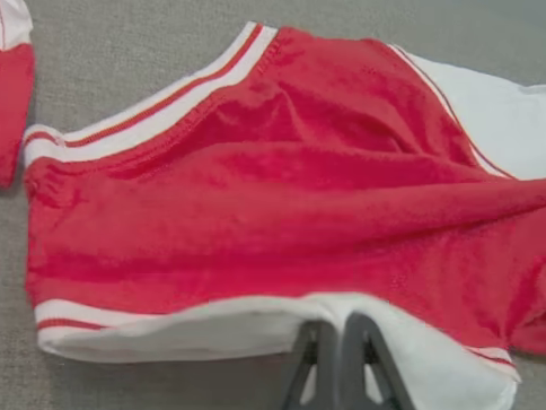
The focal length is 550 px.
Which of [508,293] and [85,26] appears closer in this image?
[508,293]

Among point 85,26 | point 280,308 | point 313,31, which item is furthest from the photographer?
point 313,31

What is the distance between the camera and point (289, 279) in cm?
21.1

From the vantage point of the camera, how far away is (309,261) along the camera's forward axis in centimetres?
21.4

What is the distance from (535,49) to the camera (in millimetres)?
444

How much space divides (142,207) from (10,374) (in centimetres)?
6.8

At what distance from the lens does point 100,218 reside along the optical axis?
0.193m

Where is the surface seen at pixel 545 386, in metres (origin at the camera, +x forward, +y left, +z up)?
(0.228, -0.124, -0.082)

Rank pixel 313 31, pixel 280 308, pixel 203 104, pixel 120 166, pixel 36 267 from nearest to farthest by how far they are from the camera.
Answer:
pixel 280 308
pixel 36 267
pixel 120 166
pixel 203 104
pixel 313 31

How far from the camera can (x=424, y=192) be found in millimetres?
225

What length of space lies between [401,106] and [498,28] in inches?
8.27

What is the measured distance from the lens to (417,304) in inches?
8.43

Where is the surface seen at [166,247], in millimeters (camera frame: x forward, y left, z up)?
(195, 36, -15)

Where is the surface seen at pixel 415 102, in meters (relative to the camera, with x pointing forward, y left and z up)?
(0.298, -0.076, 0.055)

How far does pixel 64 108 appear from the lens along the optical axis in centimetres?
25.2

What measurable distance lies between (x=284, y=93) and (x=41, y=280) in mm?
142

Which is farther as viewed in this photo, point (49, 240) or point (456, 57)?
point (456, 57)

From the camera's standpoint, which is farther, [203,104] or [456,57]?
[456,57]

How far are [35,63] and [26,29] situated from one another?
0.014 m

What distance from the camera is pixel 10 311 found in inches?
7.61

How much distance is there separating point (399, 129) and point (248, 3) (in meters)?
0.130

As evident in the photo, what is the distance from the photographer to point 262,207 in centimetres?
21.0
